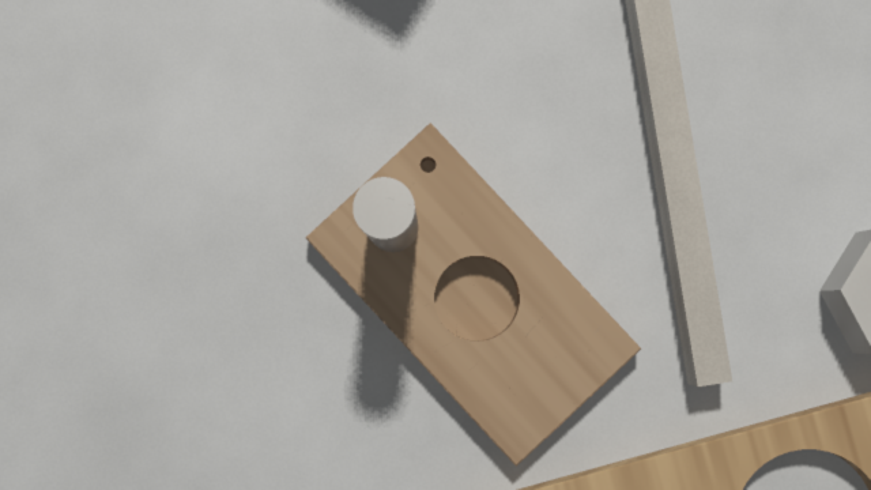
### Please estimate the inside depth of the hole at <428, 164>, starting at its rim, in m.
0.008

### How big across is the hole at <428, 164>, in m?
0.005

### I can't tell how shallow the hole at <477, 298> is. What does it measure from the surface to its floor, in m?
0.010

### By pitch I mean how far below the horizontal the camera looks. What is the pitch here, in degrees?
87

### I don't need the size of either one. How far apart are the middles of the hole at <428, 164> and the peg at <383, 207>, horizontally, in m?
0.022

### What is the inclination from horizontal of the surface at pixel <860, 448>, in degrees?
0

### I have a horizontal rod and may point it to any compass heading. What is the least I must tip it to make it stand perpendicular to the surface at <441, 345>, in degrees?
90

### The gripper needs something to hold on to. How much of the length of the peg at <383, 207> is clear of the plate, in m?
0.069

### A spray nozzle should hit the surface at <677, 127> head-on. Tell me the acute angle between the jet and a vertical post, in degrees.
0

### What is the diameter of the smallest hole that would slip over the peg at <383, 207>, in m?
0.016

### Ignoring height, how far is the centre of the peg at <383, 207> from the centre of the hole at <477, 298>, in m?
0.034

